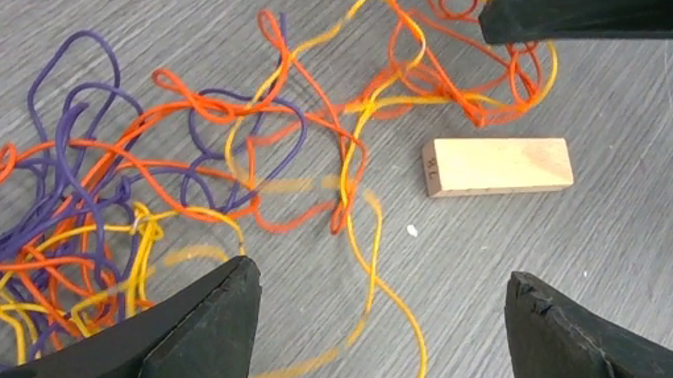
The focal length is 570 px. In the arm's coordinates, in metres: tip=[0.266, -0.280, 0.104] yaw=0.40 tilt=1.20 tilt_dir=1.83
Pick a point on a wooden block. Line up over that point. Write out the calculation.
Wooden block: pixel (497, 166)
Going straight down, the gripper lands at: (305, 318)
Gap right in the picture ≈ 0.085 m
Gap up in the picture ≈ 0.073 m
Picture right, in the arm's axes = (cos(yaw), sin(yaw)) = (cos(0.40), sin(0.40)) = (0.921, 0.389)
Picture up, in the arm's axes = (-sin(yaw), cos(yaw)) = (-0.389, 0.921)
Move = gap right × picture right + gap up × picture up = 0.085 × (0.921, 0.389) + 0.073 × (-0.389, 0.921) = (0.050, 0.100) m
Target = tip + move = (0.266, -0.280) + (0.050, 0.100) = (0.316, -0.180) m
Length of the move = √(0.050² + 0.100²) = 0.112 m
Lined up to begin with (within 0.02 m)? 0.112 ≥ 0.02, so no
